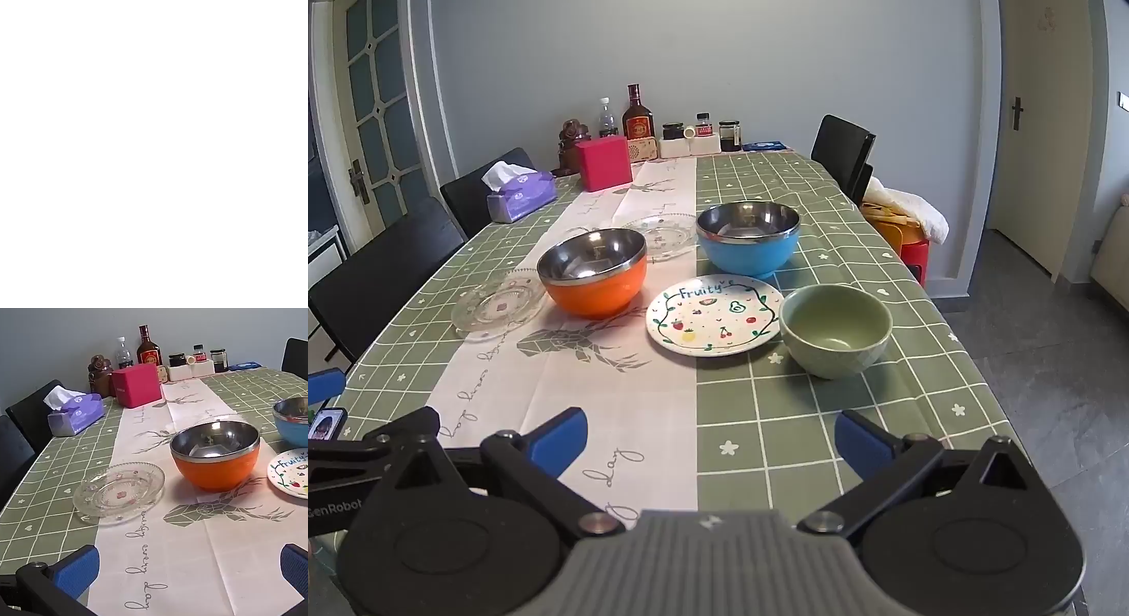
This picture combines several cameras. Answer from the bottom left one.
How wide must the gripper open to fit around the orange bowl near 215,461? About 11.4 centimeters, judging by the image.
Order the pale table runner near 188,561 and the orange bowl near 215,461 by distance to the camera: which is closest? Should be the pale table runner.
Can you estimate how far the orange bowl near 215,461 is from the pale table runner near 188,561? About 13.0 centimeters apart.
